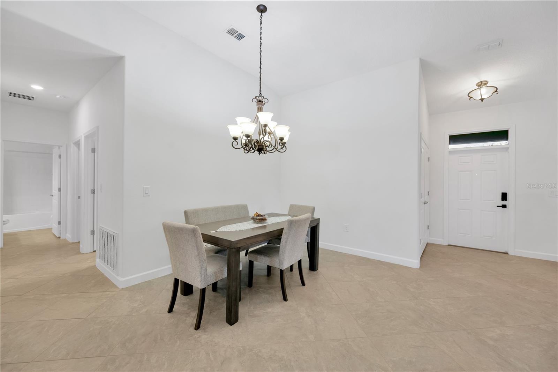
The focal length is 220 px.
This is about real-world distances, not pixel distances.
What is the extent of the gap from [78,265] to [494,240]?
7023 millimetres

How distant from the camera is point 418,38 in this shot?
107 inches

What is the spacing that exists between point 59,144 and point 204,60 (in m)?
3.61

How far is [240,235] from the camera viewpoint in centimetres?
203

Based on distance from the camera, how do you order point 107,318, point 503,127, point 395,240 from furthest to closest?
1. point 503,127
2. point 395,240
3. point 107,318

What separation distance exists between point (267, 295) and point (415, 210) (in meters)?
2.38

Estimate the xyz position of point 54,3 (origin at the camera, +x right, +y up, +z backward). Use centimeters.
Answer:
(-204, 166, -200)

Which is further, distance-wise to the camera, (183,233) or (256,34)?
(256,34)

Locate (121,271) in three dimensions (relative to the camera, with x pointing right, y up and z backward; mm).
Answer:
(-1753, -955, -2453)

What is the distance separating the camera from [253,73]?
3887 mm

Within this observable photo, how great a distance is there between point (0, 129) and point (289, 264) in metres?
5.31

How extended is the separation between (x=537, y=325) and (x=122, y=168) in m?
4.23

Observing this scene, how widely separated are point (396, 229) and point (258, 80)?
3.42m

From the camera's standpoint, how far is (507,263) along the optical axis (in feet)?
11.5

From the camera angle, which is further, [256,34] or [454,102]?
[454,102]

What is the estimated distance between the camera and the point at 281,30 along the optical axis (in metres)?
2.69

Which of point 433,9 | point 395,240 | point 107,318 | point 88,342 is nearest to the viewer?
point 88,342

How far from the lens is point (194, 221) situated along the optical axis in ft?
8.63

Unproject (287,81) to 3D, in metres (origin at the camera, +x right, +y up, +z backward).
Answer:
(0.16, 1.91, -4.01)

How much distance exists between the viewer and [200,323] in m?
1.78

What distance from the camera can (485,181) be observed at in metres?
4.30

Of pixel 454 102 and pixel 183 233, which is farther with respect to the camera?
pixel 454 102

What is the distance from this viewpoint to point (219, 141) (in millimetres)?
3439
